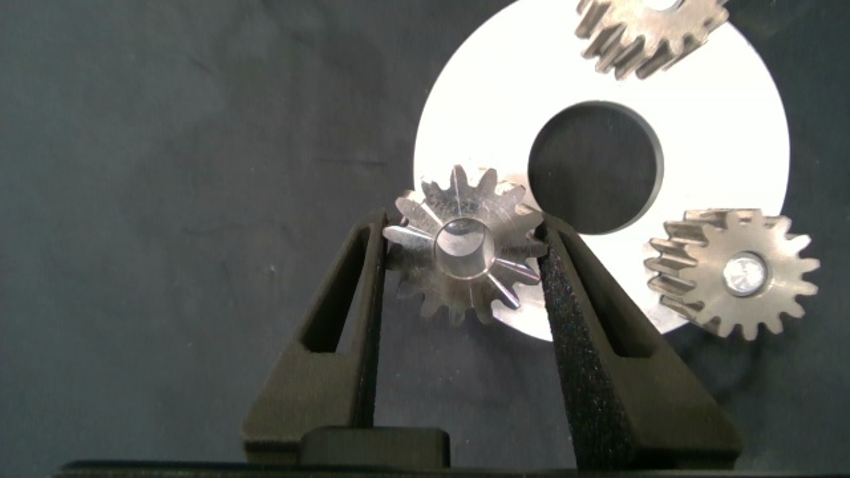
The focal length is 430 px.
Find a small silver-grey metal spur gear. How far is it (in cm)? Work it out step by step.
Pixel: (465, 246)
Edges: (457, 166), (471, 309)
Size in the image = sqrt((471 - 457)**2 + (309 - 166)**2) = 144 px
True size ~ 3.7 cm
Depth = focal length * true size / size in the image = 430 * 3.7 / 144 = 11.0 cm
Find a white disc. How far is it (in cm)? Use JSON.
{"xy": [518, 75], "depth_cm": 16.1}
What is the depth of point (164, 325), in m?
0.191
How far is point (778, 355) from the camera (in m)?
0.170
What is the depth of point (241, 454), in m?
0.192
